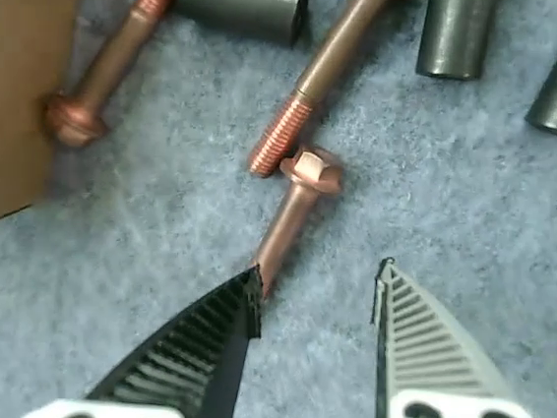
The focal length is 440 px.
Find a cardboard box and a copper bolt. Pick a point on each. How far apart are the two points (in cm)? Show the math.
Cardboard box: at (24, 13), depth: about 11.9 cm
Copper bolt: at (74, 120), depth: about 13.7 cm
Gap in the image plane: about 2.6 cm
Depth gap = 13.7 - 11.9 = 1.8 cm
Distance = sqrt(gap in the image plane^2 + depth gap^2) = sqrt(2.6^2 + 1.8^2) = 3.2 cm
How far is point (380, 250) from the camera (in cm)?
14.7
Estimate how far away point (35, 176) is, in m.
0.152
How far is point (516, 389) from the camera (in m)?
0.152
